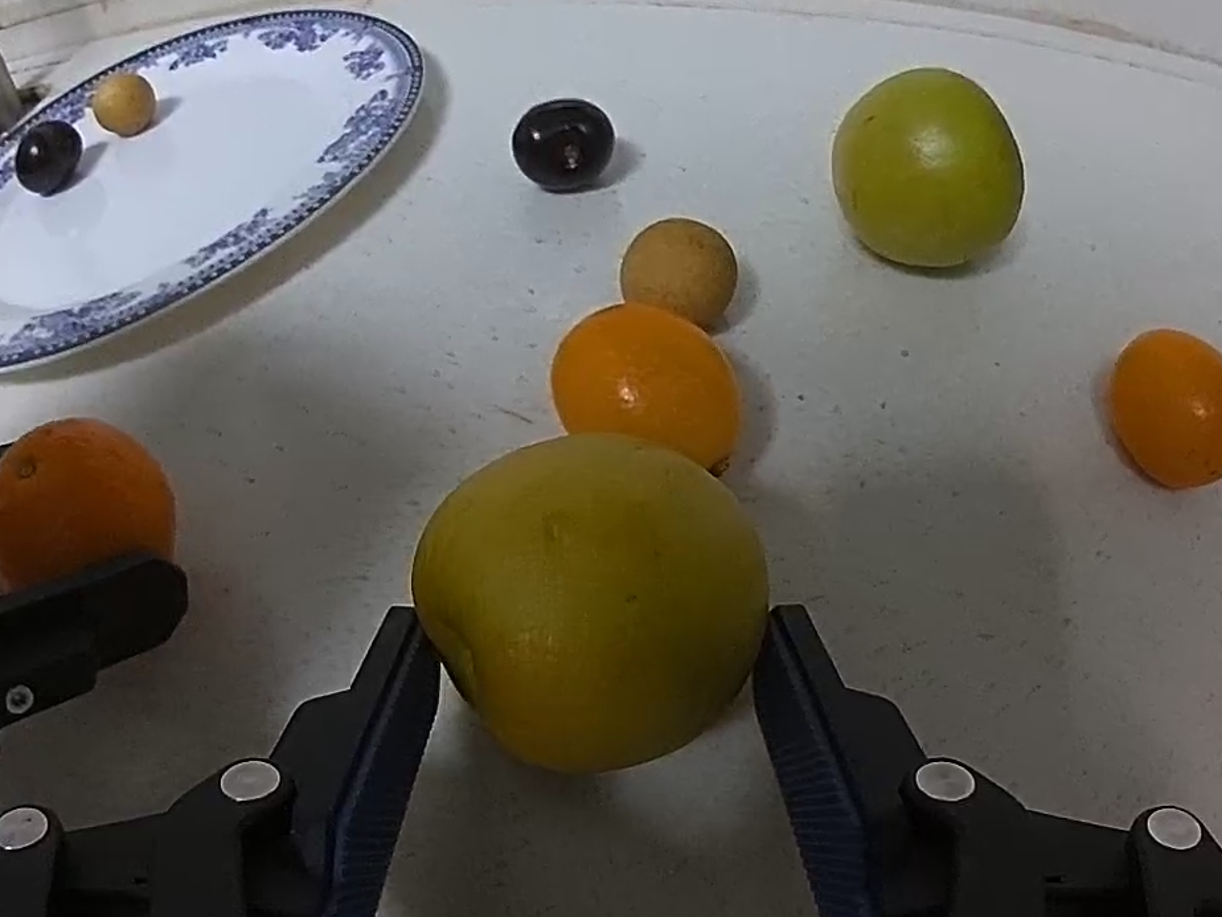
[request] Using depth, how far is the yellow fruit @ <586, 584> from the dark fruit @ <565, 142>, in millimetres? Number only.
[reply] 151
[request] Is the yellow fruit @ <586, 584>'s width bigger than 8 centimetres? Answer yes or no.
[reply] No.
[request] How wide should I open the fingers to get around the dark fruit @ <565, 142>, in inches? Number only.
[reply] 1.1
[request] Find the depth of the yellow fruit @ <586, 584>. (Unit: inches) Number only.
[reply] 3.8
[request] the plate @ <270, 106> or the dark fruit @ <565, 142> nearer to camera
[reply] dark fruit
